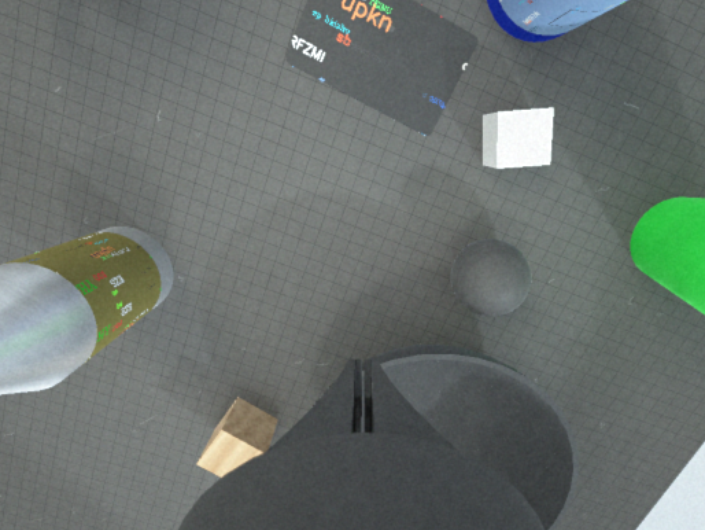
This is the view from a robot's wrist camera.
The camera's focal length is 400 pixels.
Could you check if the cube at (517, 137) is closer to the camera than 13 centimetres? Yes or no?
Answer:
No.
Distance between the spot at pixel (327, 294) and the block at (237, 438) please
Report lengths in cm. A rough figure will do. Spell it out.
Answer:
Ten centimetres.
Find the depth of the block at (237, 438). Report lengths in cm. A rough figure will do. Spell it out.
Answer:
Twenty-four centimetres.
